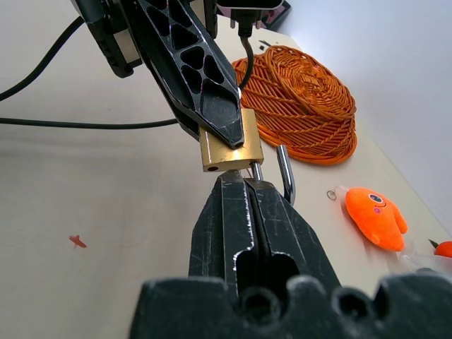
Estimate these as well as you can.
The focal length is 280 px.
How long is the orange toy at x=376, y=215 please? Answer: 4.1 inches
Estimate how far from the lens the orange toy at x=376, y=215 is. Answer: 15.2 inches
